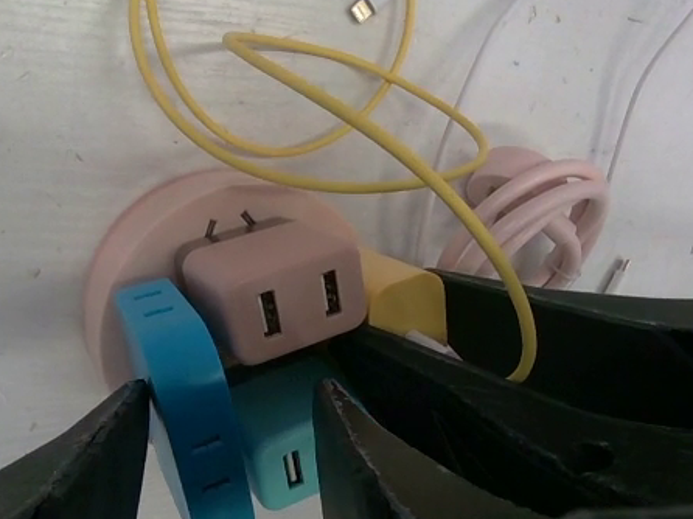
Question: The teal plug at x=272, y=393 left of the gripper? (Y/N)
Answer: N.

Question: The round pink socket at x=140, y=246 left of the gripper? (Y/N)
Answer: Y.

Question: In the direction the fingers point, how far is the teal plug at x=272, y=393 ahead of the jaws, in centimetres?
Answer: 1.4 cm.

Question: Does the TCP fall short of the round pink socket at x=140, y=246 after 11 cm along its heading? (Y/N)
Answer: N.

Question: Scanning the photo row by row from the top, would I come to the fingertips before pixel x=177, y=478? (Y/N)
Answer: Y.

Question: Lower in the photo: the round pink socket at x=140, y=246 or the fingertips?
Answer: The fingertips.

